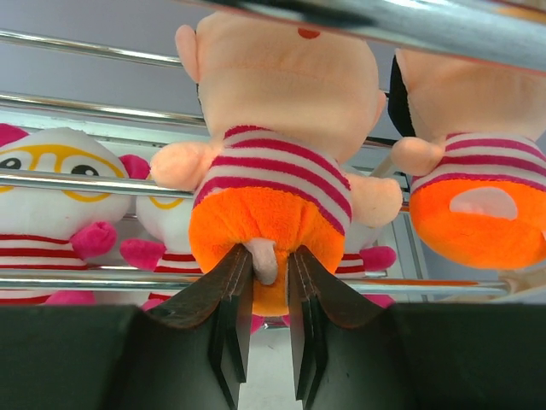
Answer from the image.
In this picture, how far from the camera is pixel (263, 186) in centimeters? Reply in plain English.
The depth of pixel (263, 186) is 13.6 cm.
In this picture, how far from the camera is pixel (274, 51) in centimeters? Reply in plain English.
The depth of pixel (274, 51) is 15.3 cm.
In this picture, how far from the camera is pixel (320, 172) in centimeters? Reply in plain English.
The depth of pixel (320, 172) is 15.0 cm.
